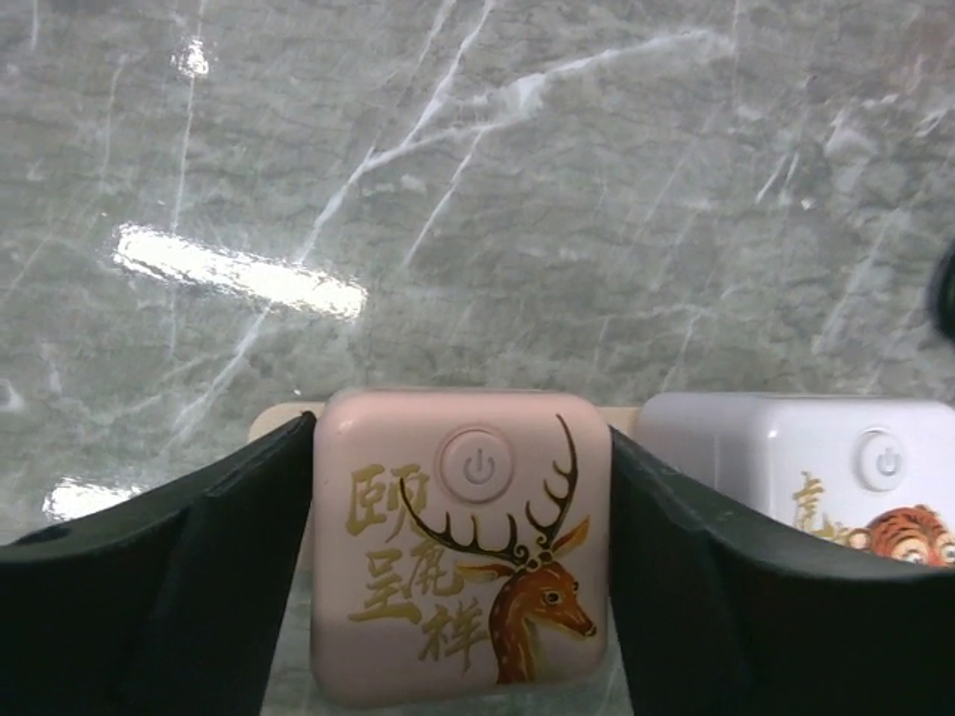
**With image rows numbered from the top starting at zero, is the row number of the white tiger-printed cube seen at (806, 464) smaller than that of the pink deer-printed cube seen at (449, 598)?**
Yes.

**If the camera pans right, does the white tiger-printed cube seen at (806, 464) leave the frame later or earlier than whatever is at the centre right now?**
Later.

**Suppose the image is cut in two down the middle and only the left piece is saved. Is the white tiger-printed cube seen at (806, 464) in the saved piece?**
No.

